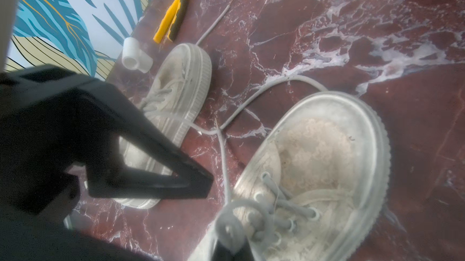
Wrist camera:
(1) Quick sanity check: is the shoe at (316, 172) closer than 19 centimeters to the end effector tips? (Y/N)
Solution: Y
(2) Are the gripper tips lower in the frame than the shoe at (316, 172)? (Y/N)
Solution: Y
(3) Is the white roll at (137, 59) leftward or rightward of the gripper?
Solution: left
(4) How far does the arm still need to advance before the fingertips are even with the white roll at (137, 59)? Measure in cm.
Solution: around 35.5 centimeters
